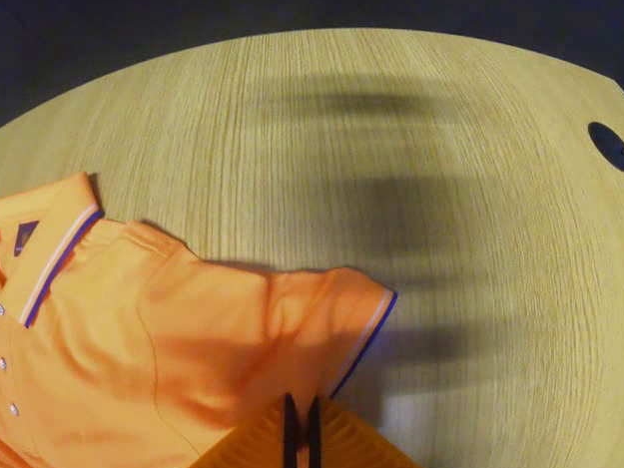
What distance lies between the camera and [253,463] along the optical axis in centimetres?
7.7

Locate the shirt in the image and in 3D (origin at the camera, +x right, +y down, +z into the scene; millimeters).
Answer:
(93,340), at (-126, 66, 143)

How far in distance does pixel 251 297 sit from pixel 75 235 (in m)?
0.120

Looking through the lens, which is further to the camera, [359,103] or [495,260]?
[359,103]

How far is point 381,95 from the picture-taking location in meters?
0.193

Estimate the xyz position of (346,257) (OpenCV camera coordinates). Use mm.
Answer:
(17, 13, 154)

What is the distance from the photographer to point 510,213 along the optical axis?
157 mm

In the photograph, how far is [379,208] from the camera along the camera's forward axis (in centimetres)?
16.3

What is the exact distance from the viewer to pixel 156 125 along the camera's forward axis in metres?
0.199

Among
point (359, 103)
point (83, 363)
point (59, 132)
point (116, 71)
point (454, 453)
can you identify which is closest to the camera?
point (454, 453)

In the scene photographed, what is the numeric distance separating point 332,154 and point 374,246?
6.5 centimetres

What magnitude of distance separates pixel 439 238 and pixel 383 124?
0.086m

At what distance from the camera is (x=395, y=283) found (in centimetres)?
14.8

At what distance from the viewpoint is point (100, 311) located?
0.486 ft

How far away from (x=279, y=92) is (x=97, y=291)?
0.603 feet

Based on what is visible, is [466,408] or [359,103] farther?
[359,103]

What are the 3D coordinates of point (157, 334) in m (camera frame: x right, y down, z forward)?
(-0.079, 0.057, 0.143)

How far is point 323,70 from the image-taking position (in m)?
0.206
